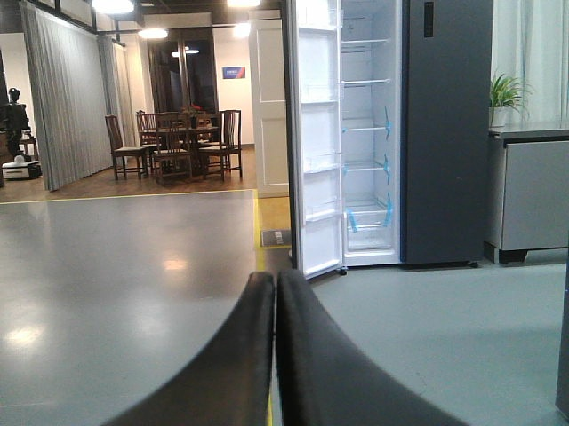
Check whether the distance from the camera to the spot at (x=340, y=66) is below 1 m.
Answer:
No.
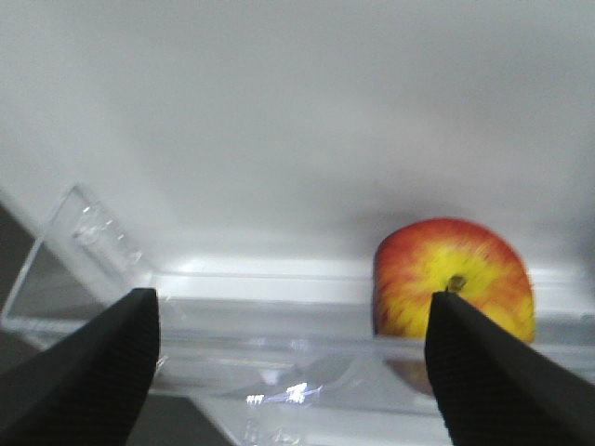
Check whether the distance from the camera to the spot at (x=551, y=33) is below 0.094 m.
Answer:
No.
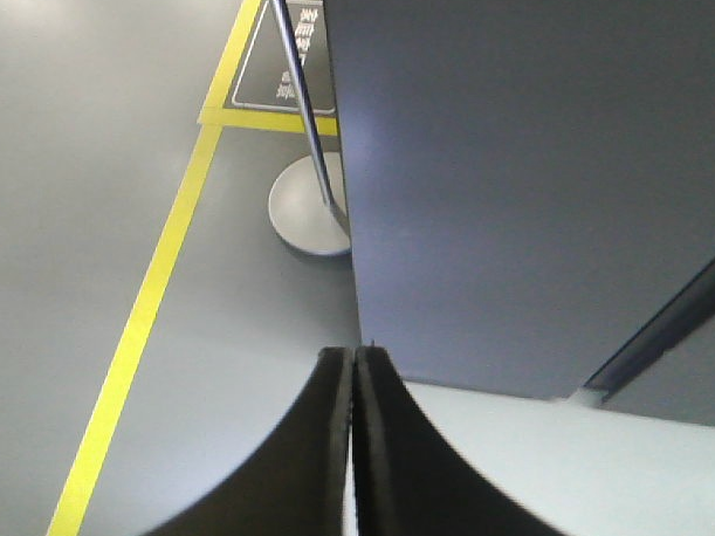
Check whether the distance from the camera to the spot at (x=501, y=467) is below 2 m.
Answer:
Yes.
